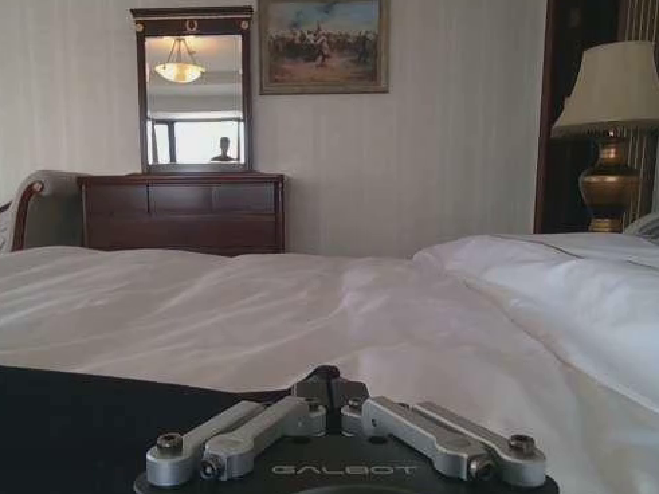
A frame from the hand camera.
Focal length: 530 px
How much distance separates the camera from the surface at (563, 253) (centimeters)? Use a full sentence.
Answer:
The camera sees the surface at (563, 253) at a depth of 82.7 cm.
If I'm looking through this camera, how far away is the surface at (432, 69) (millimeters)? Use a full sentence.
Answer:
The range from the camera to the surface at (432, 69) is 3329 mm.
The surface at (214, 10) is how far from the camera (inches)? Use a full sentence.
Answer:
The surface at (214, 10) has a depth from the camera of 125.9 in.
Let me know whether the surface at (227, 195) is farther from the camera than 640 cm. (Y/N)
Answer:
N
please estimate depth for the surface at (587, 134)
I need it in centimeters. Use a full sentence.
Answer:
The surface at (587, 134) lies at roughly 213.5 cm from the camera.
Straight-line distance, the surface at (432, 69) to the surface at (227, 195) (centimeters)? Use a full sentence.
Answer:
distance from the surface at (432, 69) to the surface at (227, 195) is roughly 151.4 cm
